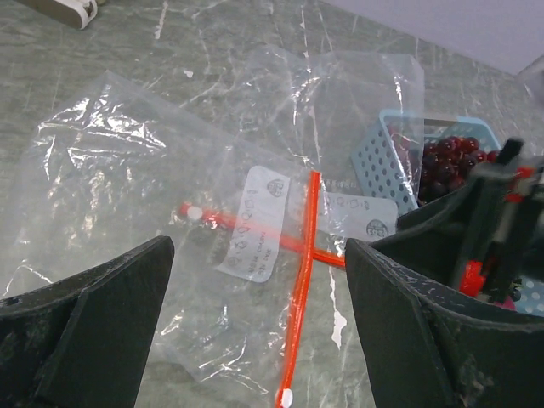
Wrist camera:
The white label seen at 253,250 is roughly 5.2 centimeters across.
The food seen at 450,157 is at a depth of 39.0 centimeters.
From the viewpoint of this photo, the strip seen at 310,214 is 39.9 centimeters away.
